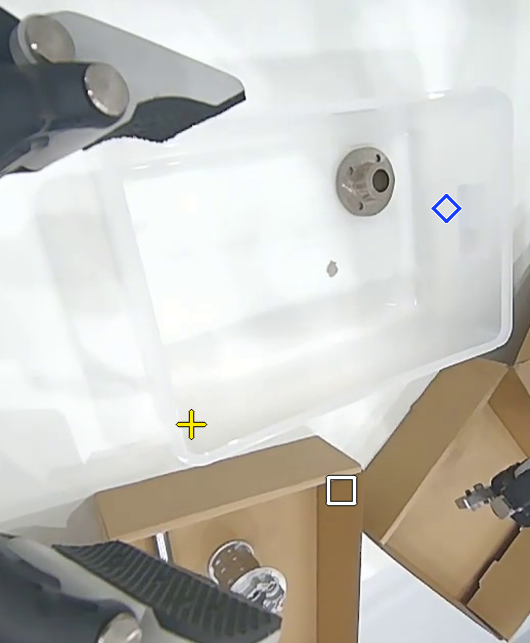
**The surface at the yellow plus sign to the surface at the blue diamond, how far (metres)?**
About 0.289 m

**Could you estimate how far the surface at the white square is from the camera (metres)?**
About 0.433 m

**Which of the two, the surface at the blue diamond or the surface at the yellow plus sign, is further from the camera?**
The surface at the blue diamond

